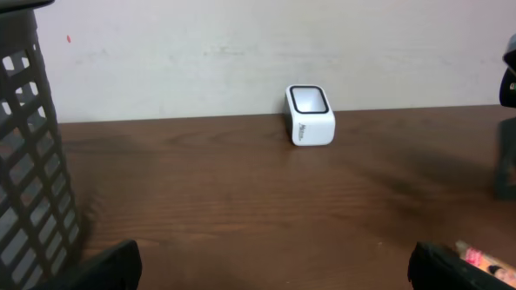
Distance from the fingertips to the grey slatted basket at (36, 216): 25.2 centimetres.
